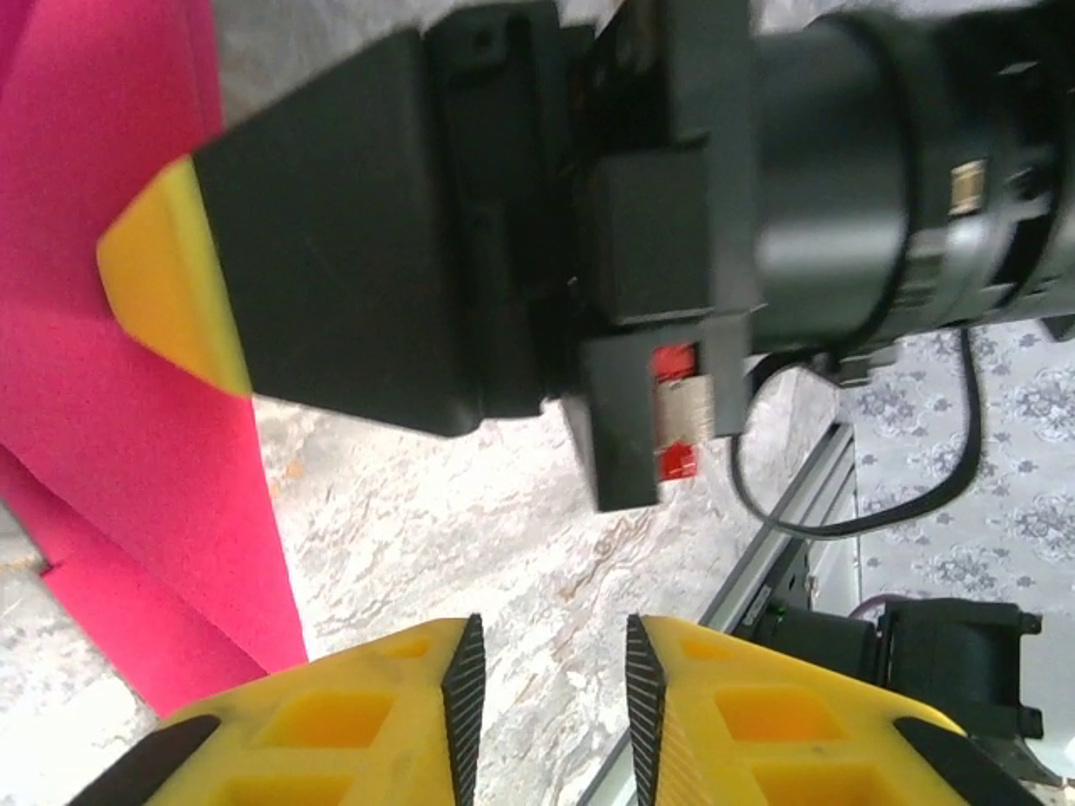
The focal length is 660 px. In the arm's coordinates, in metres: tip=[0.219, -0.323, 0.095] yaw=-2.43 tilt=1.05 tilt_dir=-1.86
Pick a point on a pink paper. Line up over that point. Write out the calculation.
Pink paper: at (136, 437)
Going straight down, the gripper lands at: (238, 577)
Gap right in the picture ≈ -0.021 m
Gap up in the picture ≈ 0.030 m
Picture right, in the arm's axes = (cos(yaw), sin(yaw)) = (cos(-2.43), sin(-2.43)) = (-0.757, -0.653)
Picture up, in the arm's axes = (-sin(yaw), cos(yaw)) = (0.653, -0.757)
Move = gap right × picture right + gap up × picture up = -0.021 × (-0.757, -0.653) + 0.030 × (0.653, -0.757) = (0.035, -0.009) m
Goal = tip + move = (0.219, -0.323) + (0.035, -0.009) = (0.254, -0.332) m
Distance to move = √(0.035² + (-0.009)²) = 0.036 m
Lined up to begin with (within 0.02 m)? 0.036 ≥ 0.02, so no
